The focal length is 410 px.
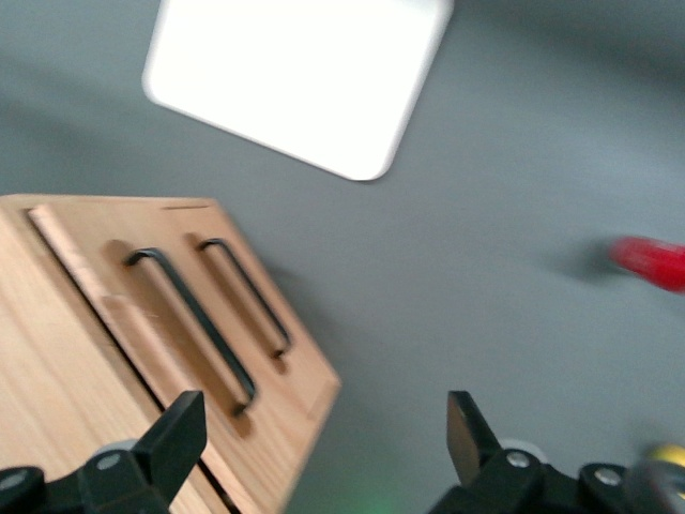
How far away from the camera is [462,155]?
55.4 centimetres

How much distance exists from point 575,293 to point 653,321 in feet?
0.345

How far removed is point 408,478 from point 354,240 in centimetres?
38.3

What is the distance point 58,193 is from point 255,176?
35.0cm

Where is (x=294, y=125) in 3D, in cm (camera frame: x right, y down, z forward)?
(-7.5, -18.8, 58.8)

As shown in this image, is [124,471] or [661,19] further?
[661,19]

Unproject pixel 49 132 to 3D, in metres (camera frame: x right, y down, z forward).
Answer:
(-0.484, -0.203, 0.663)

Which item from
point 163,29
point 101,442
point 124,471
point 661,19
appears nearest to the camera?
point 124,471

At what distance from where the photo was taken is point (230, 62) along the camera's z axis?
1.944 feet

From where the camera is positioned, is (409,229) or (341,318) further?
(341,318)

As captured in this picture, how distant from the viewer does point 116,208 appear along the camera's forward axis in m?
0.394

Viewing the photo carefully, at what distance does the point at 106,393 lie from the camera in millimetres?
309

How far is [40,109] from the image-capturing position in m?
0.660

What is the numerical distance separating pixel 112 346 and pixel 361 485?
498mm

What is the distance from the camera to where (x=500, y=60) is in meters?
0.528

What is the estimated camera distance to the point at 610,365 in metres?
0.560

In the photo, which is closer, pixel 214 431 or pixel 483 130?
pixel 214 431

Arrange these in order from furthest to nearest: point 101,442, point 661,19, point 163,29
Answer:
point 163,29 > point 661,19 > point 101,442

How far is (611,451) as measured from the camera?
577 millimetres

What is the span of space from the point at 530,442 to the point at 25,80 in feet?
3.161

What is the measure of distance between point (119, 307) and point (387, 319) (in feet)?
1.231

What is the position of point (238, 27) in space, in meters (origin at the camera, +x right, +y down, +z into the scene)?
(-0.156, -0.328, 0.583)

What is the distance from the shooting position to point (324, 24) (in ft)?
1.840
